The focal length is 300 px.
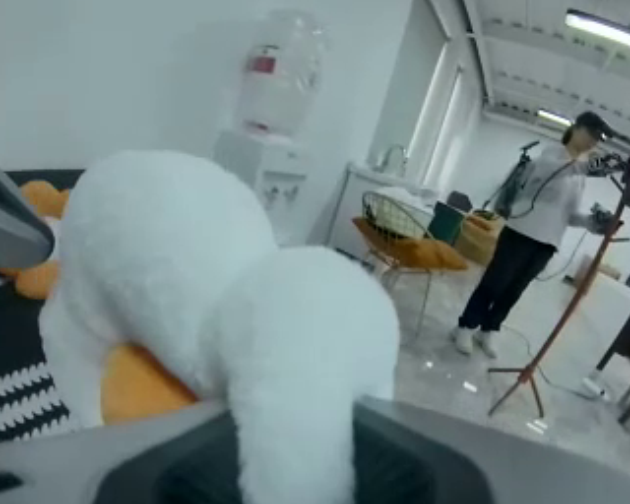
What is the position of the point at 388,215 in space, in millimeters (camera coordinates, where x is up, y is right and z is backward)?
(171, 347, -1391)

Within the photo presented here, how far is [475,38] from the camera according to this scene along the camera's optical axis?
128.21 inches

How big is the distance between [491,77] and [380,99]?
13.269 feet

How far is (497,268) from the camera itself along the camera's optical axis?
1.70 meters

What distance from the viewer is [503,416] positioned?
50.95 inches

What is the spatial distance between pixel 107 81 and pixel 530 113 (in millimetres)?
6527

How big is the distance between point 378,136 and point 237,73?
5.571 feet

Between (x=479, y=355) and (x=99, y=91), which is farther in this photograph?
(x=479, y=355)

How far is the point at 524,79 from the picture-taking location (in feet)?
14.03

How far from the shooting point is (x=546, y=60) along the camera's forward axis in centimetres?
320.2

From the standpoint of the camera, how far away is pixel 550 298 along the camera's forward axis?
3.58 m

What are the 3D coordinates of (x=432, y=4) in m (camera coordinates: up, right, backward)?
(2.353, 1.138, -2.301)

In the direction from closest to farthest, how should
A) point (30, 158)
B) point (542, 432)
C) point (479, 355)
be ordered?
point (30, 158) → point (542, 432) → point (479, 355)

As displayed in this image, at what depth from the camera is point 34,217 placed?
153 millimetres

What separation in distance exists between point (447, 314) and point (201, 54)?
2.29 metres

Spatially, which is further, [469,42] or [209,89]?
[469,42]

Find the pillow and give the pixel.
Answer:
(280, 380)

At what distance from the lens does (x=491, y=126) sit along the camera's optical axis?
5208mm
